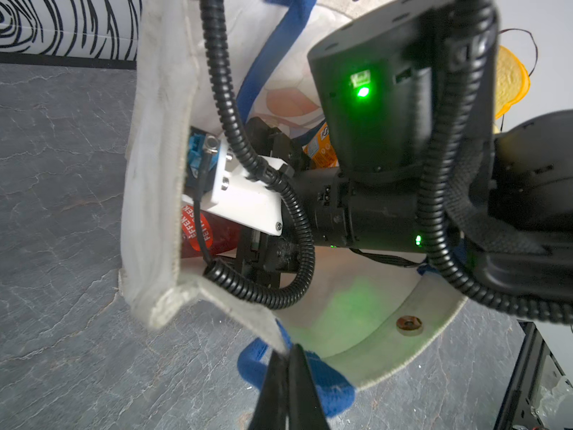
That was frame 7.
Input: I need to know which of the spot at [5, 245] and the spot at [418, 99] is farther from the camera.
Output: spot at [5, 245]
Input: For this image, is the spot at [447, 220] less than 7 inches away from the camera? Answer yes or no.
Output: yes
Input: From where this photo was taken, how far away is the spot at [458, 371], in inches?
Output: 16.3
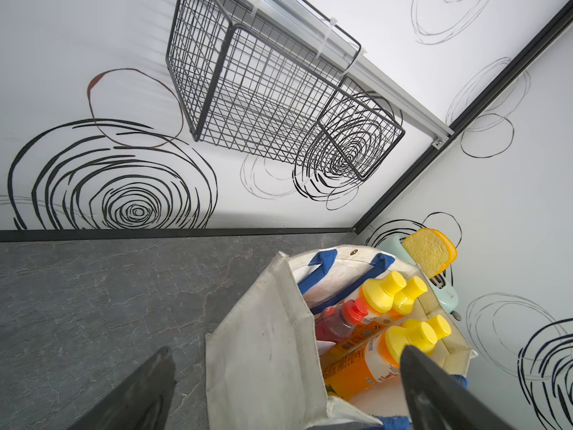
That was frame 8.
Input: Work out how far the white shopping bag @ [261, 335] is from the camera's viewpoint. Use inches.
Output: 10.9
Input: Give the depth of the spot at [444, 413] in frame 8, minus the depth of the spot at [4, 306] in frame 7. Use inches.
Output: -5.1
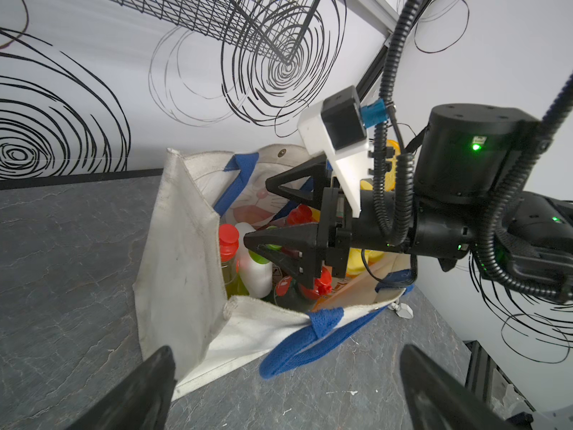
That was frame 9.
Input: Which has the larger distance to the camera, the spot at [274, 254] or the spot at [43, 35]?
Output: spot at [43, 35]
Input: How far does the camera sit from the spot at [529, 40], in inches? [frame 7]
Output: 19.0
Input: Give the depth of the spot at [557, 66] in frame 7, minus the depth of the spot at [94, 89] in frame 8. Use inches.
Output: 5.8
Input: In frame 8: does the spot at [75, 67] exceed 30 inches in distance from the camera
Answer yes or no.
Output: no
